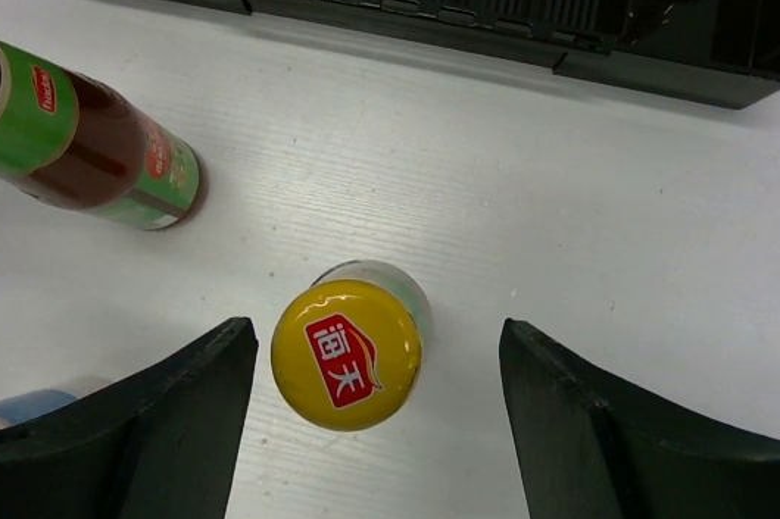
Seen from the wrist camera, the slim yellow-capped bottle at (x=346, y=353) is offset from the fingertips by 0.6 centimetres to the left.
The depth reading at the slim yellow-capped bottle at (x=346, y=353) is 12.2 centimetres.
